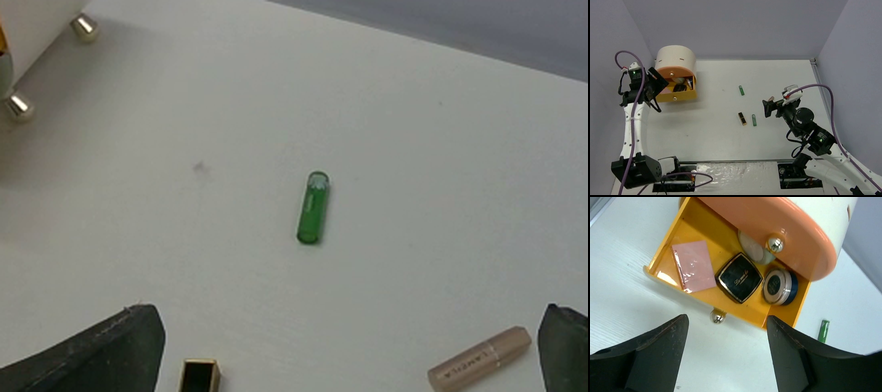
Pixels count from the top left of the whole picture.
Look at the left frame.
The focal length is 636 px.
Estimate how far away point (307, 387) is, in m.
0.449
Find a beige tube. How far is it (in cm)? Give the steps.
Location: (480, 360)
Edge pixels: (433, 387), (529, 334)
Apparent span = √((529 − 433)² + (387 − 334)²) = 110 px
True span ≈ 8.3 cm
Distance = focal length × true span / apparent span = 636 × 8.3 / 110 = 48.0 cm
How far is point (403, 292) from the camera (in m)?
0.496
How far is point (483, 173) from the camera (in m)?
0.574
